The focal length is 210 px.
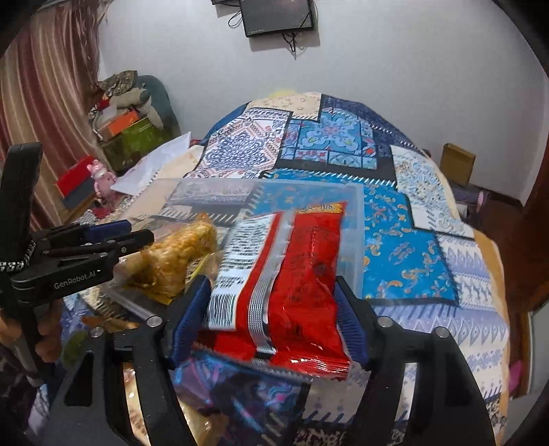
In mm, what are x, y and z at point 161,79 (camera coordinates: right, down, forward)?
(-838, -1162, 1206)

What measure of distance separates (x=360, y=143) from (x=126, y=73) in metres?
1.974

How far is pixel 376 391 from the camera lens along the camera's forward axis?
41 millimetres

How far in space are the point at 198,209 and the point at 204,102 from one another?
137.2 cm

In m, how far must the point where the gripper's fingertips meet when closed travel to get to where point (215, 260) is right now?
0.056

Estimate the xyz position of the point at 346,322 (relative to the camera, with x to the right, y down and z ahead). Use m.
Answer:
(0.034, 0.041, 0.081)

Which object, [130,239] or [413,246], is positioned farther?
[413,246]

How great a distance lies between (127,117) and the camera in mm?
1133

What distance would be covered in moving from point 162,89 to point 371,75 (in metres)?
1.454

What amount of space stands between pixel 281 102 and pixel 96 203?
96.8 cm

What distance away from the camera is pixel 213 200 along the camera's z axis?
0.311 meters

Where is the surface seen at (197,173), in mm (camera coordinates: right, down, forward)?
(-137, -106, 387)

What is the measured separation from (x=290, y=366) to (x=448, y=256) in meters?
0.235

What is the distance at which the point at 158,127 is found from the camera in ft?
4.372

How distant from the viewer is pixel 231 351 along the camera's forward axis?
9.0 cm

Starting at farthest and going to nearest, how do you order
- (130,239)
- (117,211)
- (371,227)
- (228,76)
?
(228,76), (117,211), (371,227), (130,239)

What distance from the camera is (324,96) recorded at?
1.621ft

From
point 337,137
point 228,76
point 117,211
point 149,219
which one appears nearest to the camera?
point 149,219

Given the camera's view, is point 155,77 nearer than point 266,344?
No

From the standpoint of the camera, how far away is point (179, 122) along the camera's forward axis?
146.7cm

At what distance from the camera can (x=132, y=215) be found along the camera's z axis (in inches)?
13.80

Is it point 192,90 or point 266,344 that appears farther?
point 192,90

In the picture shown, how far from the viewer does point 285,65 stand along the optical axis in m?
0.982

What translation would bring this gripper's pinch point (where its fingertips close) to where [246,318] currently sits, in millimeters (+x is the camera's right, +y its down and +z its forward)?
(-11, 4, -41)

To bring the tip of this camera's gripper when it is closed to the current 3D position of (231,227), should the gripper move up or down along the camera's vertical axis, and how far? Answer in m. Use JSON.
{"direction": "up", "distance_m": 0.037}

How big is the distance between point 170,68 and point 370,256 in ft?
5.711

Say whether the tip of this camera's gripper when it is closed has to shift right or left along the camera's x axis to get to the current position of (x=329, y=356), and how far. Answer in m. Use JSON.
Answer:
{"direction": "right", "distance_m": 0.026}
